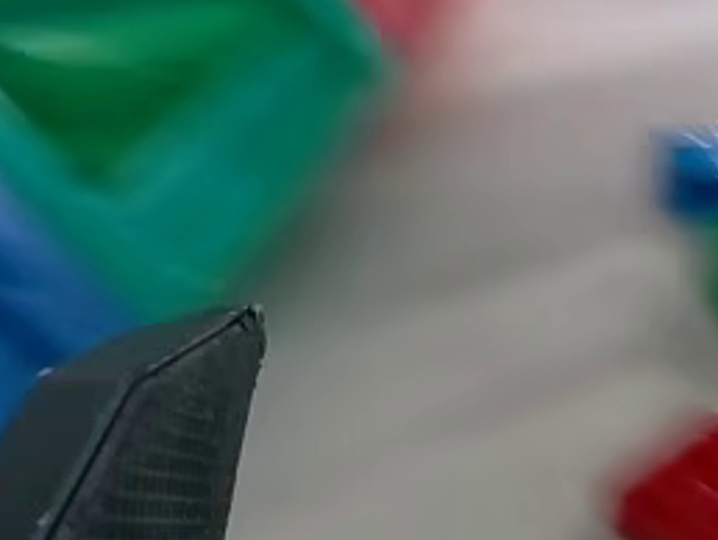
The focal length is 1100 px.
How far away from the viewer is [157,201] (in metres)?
0.221

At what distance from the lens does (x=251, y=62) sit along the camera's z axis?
27.1 centimetres

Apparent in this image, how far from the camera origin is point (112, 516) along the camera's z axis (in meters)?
0.071

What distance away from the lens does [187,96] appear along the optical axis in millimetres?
270

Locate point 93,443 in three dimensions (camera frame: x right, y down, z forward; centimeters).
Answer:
(-1.6, 1.1, 7.2)

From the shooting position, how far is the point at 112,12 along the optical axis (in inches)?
12.28

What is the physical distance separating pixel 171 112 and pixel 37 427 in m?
0.200

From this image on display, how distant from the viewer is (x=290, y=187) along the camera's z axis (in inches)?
10.20

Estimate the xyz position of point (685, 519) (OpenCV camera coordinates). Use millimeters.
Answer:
(60, 46, 196)

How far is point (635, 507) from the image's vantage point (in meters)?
0.200

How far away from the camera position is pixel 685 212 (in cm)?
28.7

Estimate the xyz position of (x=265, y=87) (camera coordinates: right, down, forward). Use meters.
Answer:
(-0.021, -0.042, 0.260)

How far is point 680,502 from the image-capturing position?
199 mm

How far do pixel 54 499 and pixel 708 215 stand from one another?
245 mm
